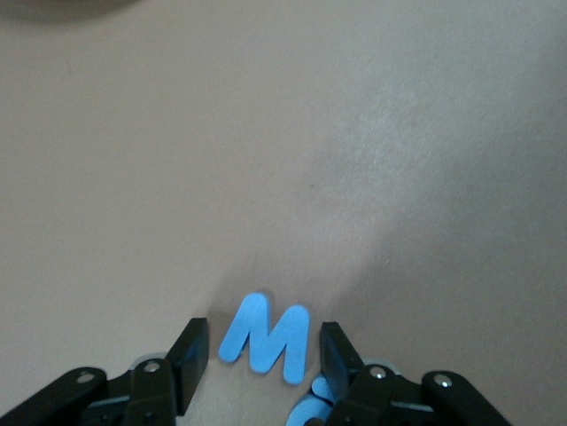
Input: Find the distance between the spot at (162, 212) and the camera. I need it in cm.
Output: About 17.3 centimeters
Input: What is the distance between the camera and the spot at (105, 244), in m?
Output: About 0.173 meters
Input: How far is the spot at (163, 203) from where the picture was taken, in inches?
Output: About 6.9 inches
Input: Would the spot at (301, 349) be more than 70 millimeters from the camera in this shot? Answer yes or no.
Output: Yes
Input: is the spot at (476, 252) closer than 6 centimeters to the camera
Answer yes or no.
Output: No
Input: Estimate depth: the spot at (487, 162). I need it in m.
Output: About 0.162 meters
